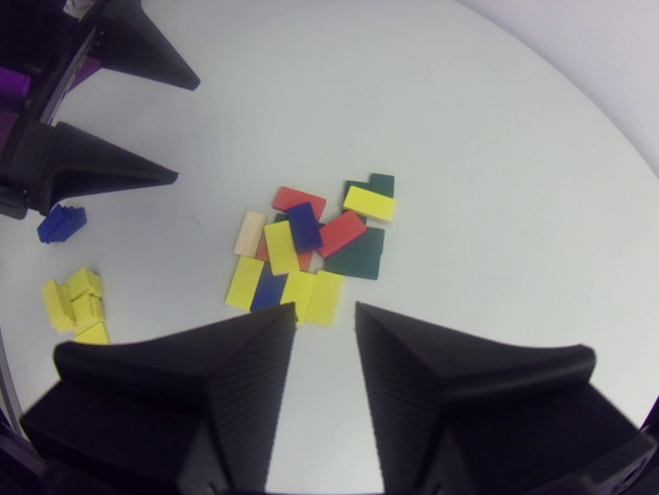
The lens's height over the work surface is 0.245 m.
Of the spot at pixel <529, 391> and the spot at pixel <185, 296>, the spot at pixel <529, 391> is higher.
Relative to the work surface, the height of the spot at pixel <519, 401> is 0.189 m.
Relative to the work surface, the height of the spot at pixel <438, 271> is 0.000 m.
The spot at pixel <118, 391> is 0.199 m above the work surface.
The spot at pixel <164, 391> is 0.198 m above the work surface.
